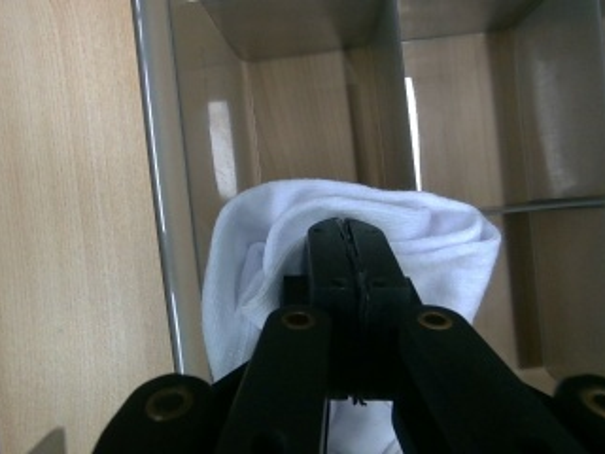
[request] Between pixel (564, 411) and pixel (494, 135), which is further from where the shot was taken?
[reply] pixel (494, 135)
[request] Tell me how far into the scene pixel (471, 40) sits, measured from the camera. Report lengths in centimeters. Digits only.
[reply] 17.4
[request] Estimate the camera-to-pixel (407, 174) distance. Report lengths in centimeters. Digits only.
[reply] 17.2
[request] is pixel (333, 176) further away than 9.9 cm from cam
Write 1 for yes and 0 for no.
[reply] 1
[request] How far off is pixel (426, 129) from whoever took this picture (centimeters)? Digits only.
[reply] 17.6
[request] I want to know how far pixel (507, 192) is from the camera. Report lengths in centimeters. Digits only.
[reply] 17.6
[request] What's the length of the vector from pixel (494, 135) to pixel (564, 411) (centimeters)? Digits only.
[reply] 14.5
